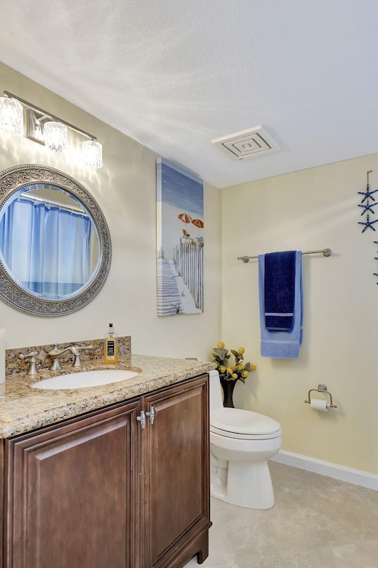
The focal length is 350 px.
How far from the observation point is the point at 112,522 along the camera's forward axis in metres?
1.19

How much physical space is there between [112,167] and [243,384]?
1.98 m

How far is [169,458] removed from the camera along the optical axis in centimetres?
144

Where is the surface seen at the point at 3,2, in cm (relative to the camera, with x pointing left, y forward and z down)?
(65, 125, -98)

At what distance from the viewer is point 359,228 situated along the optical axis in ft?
7.99

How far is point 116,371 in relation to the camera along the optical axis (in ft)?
5.50

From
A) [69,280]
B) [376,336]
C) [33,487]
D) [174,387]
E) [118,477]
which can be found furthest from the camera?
[376,336]

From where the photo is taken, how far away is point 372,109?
1.85 metres

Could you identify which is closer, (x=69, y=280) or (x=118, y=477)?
(x=118, y=477)

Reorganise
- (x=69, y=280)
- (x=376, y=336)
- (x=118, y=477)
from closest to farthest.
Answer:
(x=118, y=477), (x=69, y=280), (x=376, y=336)

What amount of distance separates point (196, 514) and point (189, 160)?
2130 mm

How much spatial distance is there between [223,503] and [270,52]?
2419mm

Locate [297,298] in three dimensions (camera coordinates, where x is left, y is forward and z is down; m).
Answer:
(-0.81, 2.58, 0.11)

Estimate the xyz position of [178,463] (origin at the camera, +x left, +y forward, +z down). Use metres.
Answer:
(0.04, 1.49, 0.77)

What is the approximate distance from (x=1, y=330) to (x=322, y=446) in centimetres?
229

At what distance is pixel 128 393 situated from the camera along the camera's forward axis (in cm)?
123

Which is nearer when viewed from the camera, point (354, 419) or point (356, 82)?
point (356, 82)

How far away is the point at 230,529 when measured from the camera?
1883mm

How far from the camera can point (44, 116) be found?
5.40ft

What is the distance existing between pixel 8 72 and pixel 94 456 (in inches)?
63.1

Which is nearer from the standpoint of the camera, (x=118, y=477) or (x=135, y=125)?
(x=118, y=477)

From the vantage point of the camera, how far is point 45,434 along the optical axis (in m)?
0.99

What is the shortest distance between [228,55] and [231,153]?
0.90 meters
